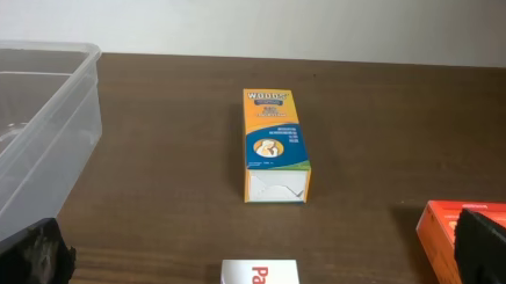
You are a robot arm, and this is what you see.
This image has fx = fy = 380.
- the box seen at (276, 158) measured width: 6 centimetres
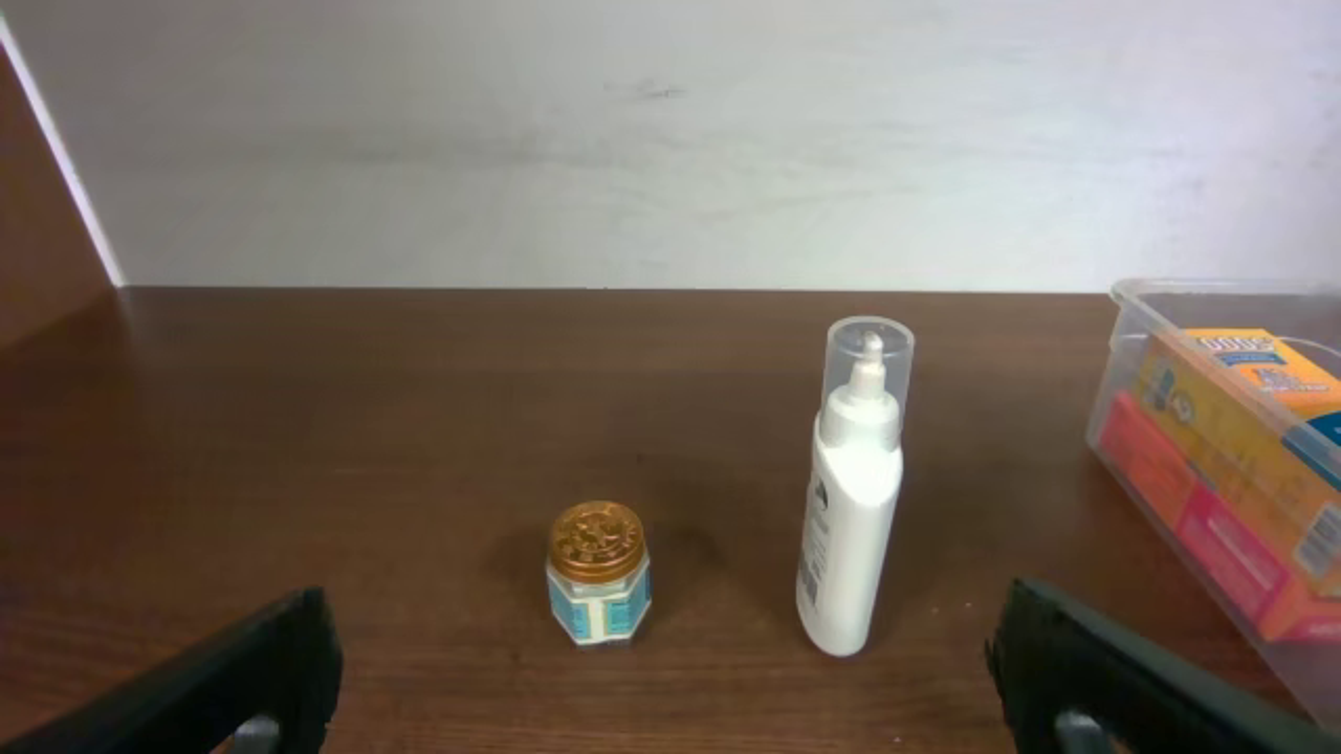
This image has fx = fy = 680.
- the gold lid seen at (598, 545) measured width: 4 centimetres
